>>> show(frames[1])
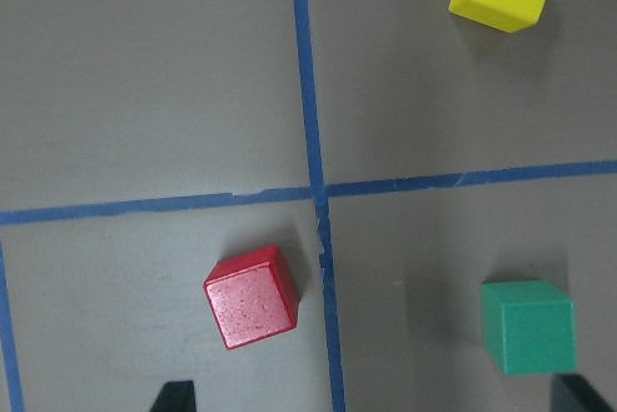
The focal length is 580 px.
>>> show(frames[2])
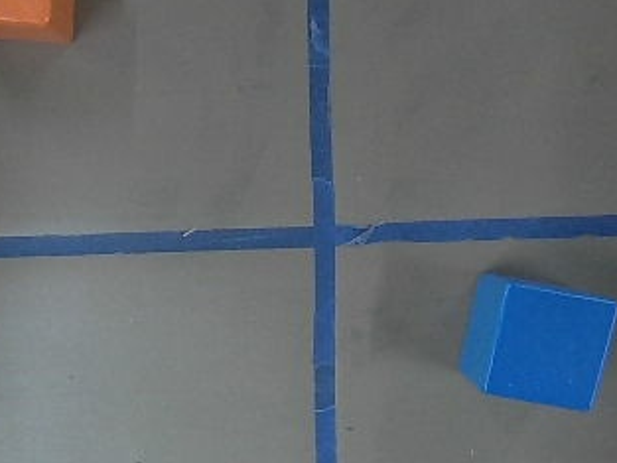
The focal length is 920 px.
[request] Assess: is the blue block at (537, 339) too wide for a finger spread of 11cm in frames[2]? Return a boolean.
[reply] false
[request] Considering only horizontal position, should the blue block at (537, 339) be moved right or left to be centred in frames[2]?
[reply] left
